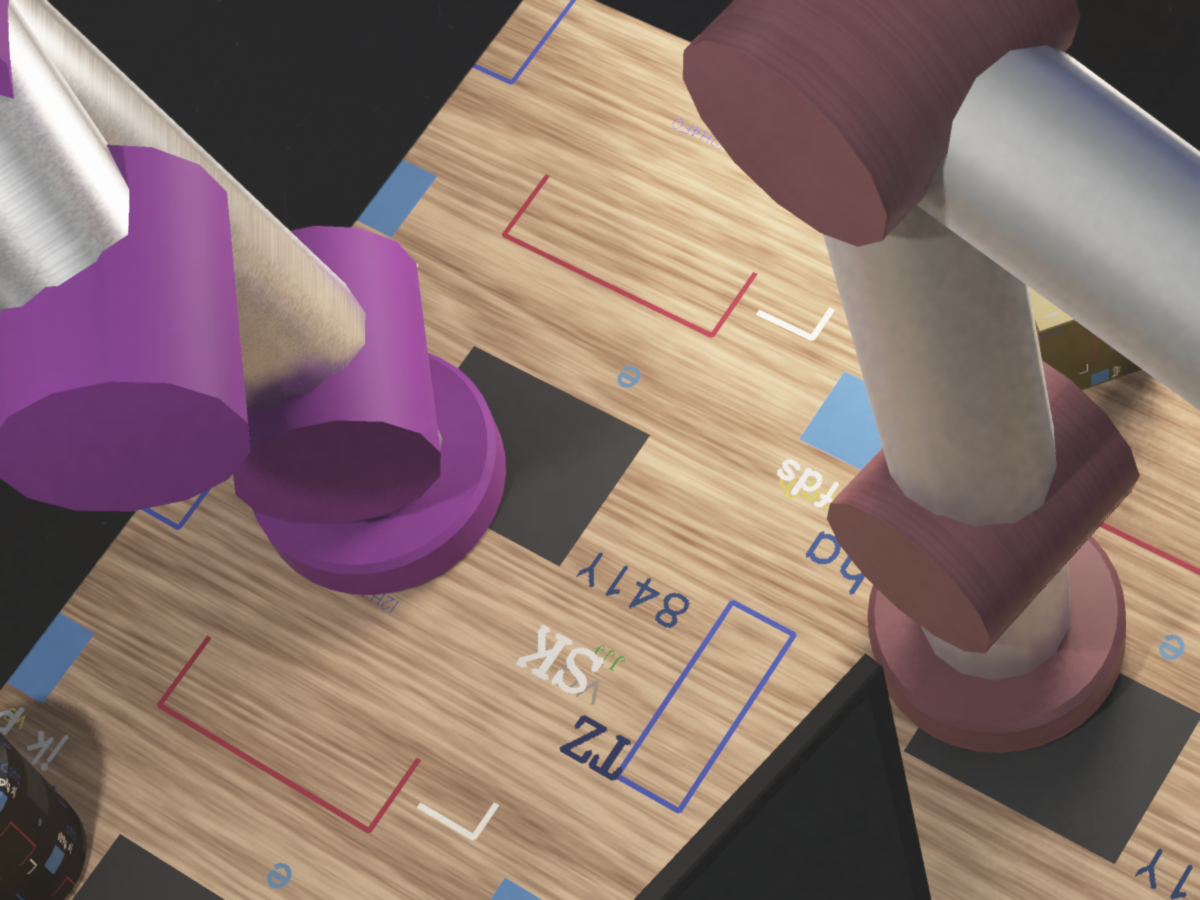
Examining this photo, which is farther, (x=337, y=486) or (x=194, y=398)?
(x=337, y=486)

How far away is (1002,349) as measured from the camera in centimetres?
115.9

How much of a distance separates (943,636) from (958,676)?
92 mm

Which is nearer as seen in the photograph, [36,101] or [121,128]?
[36,101]

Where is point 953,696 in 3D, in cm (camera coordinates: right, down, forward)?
(18.0, 12.5, 141.7)

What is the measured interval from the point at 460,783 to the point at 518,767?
3.2 centimetres

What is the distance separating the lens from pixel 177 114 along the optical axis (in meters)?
2.841

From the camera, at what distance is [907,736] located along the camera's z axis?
1.448 m

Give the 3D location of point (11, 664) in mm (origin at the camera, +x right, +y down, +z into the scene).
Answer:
(-545, 199, 2576)

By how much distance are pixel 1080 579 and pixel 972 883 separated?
0.544ft

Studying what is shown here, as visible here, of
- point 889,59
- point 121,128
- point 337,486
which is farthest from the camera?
point 337,486

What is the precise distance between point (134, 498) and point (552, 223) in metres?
0.490

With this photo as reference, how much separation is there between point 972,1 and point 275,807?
2.240 feet

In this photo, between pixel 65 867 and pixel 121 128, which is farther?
pixel 65 867

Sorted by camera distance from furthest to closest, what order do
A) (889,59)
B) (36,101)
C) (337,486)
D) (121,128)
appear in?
(337,486), (121,128), (36,101), (889,59)

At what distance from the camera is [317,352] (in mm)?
1386

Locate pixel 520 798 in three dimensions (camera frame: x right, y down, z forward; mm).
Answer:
(-42, 184, 1469)

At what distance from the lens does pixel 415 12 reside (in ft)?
9.347

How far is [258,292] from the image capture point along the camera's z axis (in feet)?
4.378

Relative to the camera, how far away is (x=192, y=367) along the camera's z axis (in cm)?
113.8

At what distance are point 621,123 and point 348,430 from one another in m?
0.348

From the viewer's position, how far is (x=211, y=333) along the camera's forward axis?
1155mm

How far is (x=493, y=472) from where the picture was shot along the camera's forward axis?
1529mm
